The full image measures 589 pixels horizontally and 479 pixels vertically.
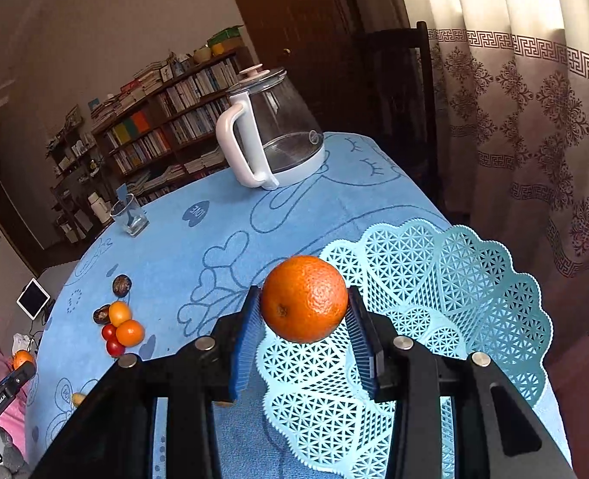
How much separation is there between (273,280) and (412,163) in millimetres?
1246

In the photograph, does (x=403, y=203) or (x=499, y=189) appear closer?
(x=403, y=203)

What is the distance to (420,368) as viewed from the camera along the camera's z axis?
0.206 ft

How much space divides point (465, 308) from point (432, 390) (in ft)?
0.573

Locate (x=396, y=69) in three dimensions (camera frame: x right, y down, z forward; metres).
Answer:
(0.444, -0.740, 0.922)

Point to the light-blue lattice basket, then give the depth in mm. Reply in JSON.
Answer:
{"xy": [455, 290], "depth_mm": 199}

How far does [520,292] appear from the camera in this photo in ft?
0.468

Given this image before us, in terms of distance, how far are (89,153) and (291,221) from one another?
9.897 feet

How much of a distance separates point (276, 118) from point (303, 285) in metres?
0.358

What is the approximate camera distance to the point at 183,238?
0.429 metres

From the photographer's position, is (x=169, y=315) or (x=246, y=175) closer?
(x=169, y=315)

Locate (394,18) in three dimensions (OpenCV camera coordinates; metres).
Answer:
(0.533, -1.188, 0.978)

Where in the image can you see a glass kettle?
(268, 143)

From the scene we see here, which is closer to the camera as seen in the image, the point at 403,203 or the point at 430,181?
the point at 403,203

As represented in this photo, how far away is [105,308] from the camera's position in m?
0.333

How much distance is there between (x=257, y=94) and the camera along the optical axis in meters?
0.359

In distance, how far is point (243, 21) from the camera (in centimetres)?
137.3

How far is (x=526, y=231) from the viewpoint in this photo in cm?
55.8

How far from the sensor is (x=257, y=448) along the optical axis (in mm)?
167

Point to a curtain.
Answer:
[541,117]
